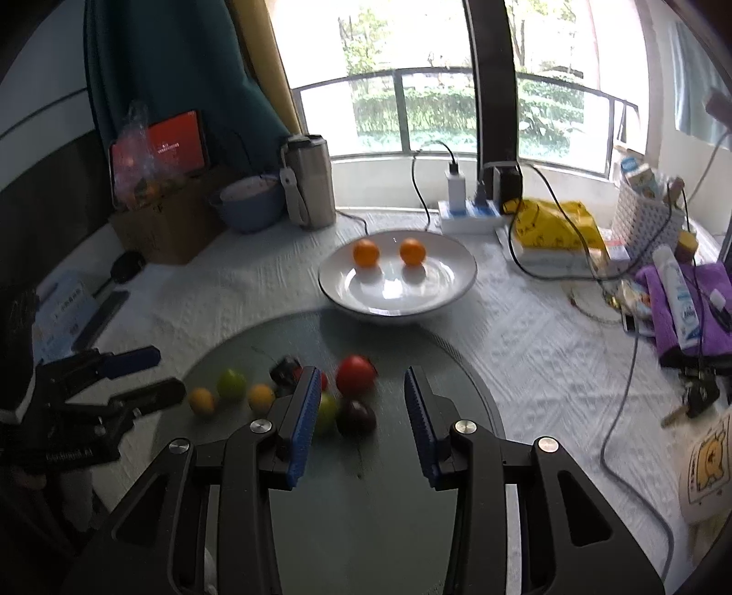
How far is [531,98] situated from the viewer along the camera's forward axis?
123.5 cm

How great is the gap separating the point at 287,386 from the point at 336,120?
2.031 meters

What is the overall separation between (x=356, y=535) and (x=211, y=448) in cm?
13.4

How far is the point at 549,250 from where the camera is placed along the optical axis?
0.997 ft

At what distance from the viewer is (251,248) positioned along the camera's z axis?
0.466 metres

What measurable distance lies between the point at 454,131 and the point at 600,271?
1.728 m

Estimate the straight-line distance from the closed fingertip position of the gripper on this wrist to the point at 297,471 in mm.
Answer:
64

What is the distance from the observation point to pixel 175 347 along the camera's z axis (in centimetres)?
29.9

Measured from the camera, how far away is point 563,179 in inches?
55.91

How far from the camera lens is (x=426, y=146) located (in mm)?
1733

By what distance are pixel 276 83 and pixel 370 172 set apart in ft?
5.165

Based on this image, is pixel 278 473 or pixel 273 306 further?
pixel 273 306

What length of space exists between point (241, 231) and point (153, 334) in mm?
270

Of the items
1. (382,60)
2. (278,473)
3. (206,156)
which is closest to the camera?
(278,473)

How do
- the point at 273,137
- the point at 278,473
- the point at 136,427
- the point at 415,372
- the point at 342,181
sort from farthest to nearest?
the point at 342,181
the point at 273,137
the point at 136,427
the point at 415,372
the point at 278,473

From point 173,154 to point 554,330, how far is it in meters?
0.733

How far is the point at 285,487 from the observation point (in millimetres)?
65

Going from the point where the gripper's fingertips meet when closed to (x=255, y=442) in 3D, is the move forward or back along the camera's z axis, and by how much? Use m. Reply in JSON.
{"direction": "back", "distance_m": 0.059}

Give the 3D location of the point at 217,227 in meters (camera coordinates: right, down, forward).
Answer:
(-0.306, -0.150, 0.524)

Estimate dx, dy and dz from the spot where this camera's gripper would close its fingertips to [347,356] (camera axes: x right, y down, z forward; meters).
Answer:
(-0.016, 0.017, 0.131)

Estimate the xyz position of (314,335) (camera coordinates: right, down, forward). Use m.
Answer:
(-0.050, 0.038, 0.286)

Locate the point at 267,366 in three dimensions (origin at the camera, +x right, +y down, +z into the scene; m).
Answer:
(-0.093, 0.067, 0.261)

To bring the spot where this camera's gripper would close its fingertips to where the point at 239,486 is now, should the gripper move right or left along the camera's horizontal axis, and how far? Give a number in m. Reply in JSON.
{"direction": "left", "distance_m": 0.031}

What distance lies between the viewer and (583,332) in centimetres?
22.4

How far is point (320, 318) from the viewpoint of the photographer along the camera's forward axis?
1.002 ft

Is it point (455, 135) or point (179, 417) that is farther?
point (455, 135)
